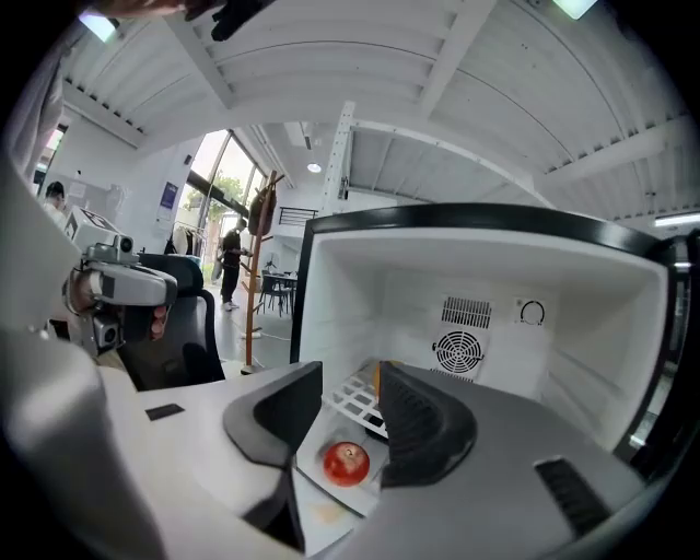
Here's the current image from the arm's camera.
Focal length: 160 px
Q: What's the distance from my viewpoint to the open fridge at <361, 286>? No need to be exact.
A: 0.29 metres
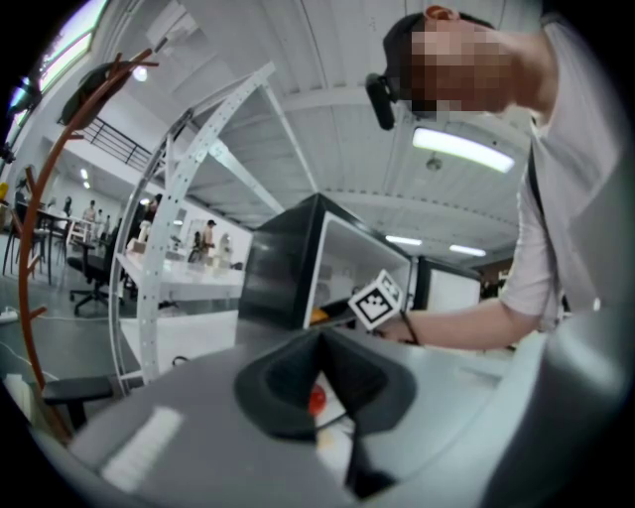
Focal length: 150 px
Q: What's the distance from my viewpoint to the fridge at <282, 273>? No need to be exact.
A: 0.23 metres
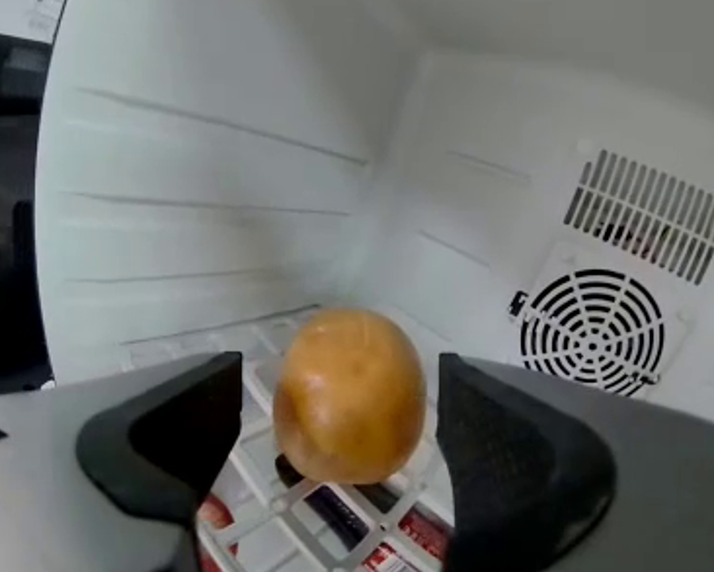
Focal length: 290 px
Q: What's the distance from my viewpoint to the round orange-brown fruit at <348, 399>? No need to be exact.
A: 0.08 metres
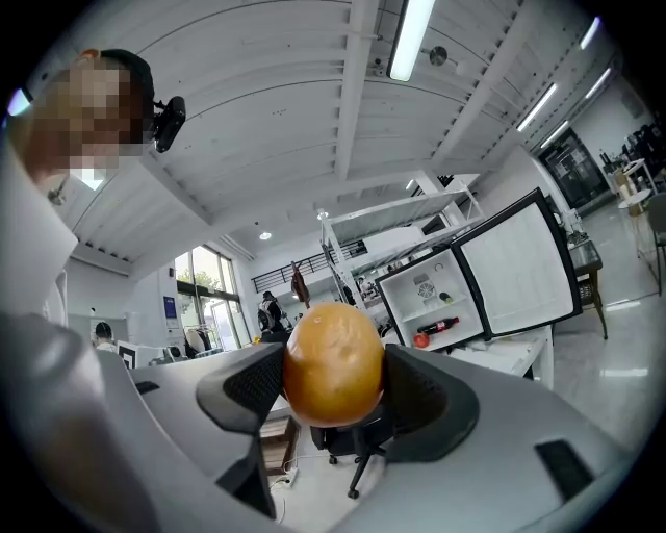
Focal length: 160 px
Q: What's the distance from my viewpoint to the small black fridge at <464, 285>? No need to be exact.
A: 0.58 metres
